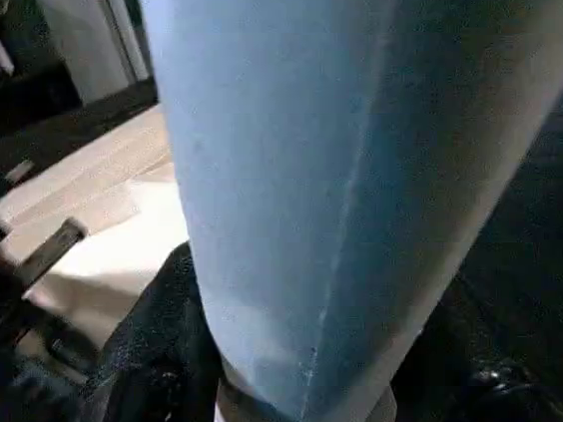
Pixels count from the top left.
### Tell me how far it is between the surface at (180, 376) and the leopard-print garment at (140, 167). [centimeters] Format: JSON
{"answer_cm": null}

### I'm trying to figure out how much farther back the surface at (164, 293) is than the leg at (348, 171). Any idea (centimeters)? Format: JSON
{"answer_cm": 3.7}

### Quick one: depth of the surface at (445, 400) (centimeters)? Format: JSON
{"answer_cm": 7.3}

